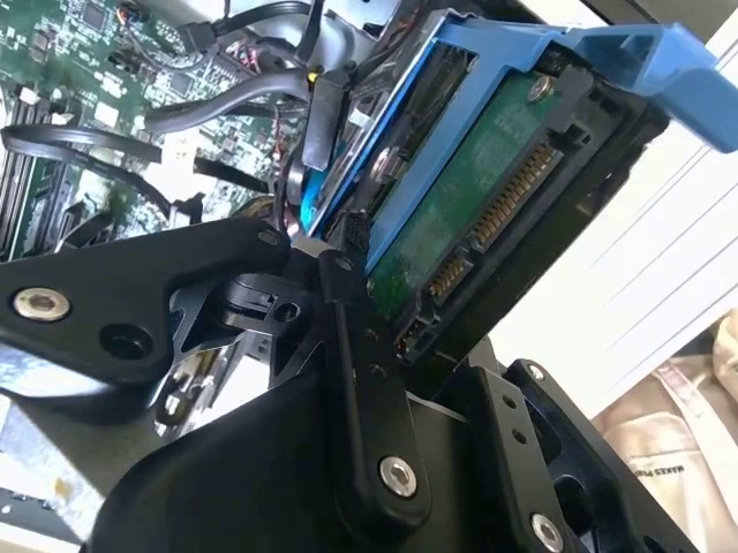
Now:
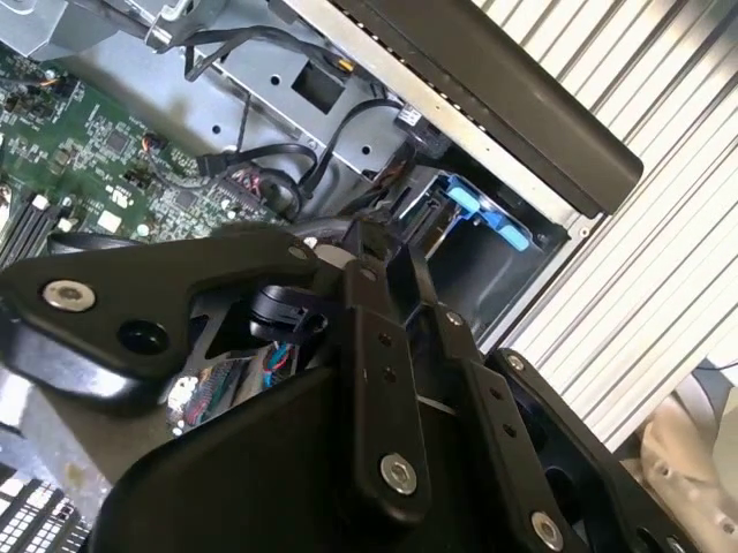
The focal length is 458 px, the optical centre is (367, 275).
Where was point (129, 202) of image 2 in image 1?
[122, 90]
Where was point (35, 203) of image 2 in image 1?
[23, 97]
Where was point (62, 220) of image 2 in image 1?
[55, 115]
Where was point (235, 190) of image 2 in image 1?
[233, 68]
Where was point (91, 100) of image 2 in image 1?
out of view
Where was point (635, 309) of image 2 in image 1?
[724, 191]
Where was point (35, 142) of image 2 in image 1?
[9, 24]
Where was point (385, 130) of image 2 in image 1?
out of view
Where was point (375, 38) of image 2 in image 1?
out of view
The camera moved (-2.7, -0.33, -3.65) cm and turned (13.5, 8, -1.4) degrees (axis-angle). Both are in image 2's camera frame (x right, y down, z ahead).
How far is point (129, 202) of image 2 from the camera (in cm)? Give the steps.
Same point in image 1: (122, 90)
Lens distortion: small
With the camera's turn undone = (122, 90) rotated by (-13.5, -8, 1.4) degrees = (57, 190)
Parallax in x = 57 - 129 = -72 px
Pixels from centre = 57 - 367 = -310 px
Depth = (focal length * move right - pixels from centre * move ahead) / parallax = (458 * (-2.7) - (-310) * (-3.65)) / (-72) = (-1236.6 - 1131.5) / (-72) = -2368.1 / (-72) = 32.9 cm
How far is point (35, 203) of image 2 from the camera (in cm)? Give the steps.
Same point in image 1: (23, 97)
Lens distortion: small
With the camera's turn undone = (23, 97) rotated by (-13.5, -8, 1.4) degrees = (-57, 190)
Parallax in x = -57 - 35 = -92 px
Pixels from centre = -57 - 367 = -424 px
Depth = (focal length * move right - pixels from centre * move ahead) / parallax = (458 * (-2.7) - (-424) * (-3.65)) / (-92) = (-1236.6 - 1547.6) / (-92) = -2784.2 / (-92) = 30.3 cm
